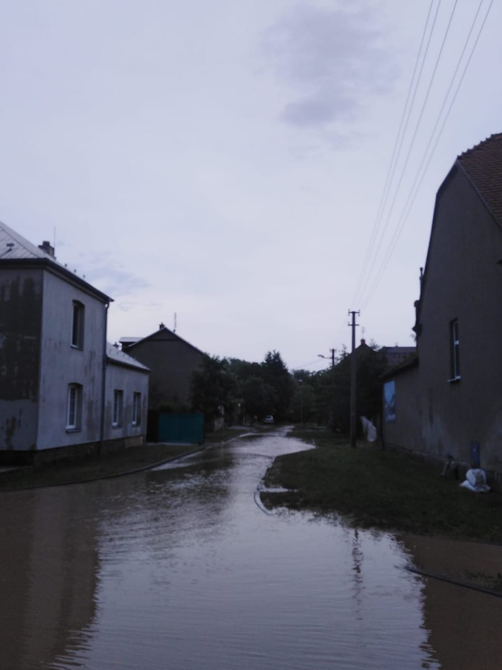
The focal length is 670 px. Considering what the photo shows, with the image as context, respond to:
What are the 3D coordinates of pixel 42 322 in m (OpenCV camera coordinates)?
(-6.17, -0.36, 19.63)

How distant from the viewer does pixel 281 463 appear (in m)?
21.7

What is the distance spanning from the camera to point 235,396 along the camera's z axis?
46.3m

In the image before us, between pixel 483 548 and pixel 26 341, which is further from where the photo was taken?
pixel 26 341

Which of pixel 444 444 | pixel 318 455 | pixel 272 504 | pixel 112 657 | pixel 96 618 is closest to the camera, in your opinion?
pixel 112 657

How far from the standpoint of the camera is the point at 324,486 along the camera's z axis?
588 inches

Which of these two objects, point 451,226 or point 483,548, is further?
point 451,226

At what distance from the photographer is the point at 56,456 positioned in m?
21.0

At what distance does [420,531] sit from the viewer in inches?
383

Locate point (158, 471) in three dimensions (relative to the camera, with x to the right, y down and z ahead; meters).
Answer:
(-2.74, 4.06, 19.86)

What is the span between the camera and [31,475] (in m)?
17.7

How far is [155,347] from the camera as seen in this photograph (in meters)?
50.4

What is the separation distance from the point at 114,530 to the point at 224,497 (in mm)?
4074

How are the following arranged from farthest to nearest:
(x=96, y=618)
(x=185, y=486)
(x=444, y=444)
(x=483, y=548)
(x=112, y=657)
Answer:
(x=444, y=444)
(x=185, y=486)
(x=483, y=548)
(x=96, y=618)
(x=112, y=657)

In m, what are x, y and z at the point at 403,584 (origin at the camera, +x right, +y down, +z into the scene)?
(1.59, 2.59, 6.98)

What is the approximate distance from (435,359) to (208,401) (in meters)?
24.7

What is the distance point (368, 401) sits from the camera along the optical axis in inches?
1421

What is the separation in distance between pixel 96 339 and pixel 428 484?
14395 mm

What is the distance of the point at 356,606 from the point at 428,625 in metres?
0.75

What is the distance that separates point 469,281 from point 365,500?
6347 millimetres

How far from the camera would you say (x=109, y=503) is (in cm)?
1297

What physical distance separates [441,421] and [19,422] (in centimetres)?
1216

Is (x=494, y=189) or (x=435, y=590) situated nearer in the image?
(x=435, y=590)
